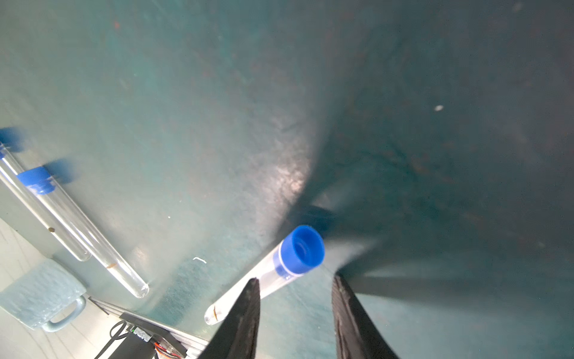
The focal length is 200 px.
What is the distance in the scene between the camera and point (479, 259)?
0.063m

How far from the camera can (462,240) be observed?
6.3 centimetres

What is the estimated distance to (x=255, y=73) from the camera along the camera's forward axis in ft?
0.204

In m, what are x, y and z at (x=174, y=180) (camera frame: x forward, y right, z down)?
(0.108, -0.064, 0.003)

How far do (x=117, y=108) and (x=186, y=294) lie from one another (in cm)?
17.0

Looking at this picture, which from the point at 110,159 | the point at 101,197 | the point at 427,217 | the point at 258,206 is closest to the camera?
the point at 427,217

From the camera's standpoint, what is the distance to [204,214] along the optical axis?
11.3 centimetres

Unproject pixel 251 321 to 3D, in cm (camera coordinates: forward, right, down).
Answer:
(8.3, -1.7, 5.6)

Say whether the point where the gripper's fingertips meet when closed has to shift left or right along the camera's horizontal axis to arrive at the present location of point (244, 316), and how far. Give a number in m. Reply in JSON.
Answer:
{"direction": "left", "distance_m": 0.019}

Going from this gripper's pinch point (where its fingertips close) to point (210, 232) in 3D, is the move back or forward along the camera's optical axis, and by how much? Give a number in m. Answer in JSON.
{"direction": "forward", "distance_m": 0.024}

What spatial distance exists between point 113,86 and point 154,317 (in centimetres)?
36.0

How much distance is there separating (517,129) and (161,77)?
0.358 feet

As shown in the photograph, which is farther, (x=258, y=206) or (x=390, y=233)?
(x=258, y=206)

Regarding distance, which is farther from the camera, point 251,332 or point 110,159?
point 110,159

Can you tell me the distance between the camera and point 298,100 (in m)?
0.061

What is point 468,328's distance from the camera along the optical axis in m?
0.079

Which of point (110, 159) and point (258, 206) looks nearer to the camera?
point (258, 206)

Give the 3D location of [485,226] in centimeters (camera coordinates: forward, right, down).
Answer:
(5.8, 5.5, 1.4)

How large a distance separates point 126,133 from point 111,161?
3.4 centimetres

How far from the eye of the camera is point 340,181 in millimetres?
69

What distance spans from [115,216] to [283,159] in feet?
0.578

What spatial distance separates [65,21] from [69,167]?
4.71 inches

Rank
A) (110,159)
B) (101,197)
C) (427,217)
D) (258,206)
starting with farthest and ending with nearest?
(101,197) > (110,159) > (258,206) > (427,217)

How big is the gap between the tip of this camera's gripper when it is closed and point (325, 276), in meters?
0.016

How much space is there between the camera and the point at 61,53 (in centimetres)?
9.3

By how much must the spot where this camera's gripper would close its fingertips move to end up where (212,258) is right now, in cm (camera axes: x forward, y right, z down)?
(4.0, -5.5, 0.2)

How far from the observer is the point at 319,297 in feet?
0.356
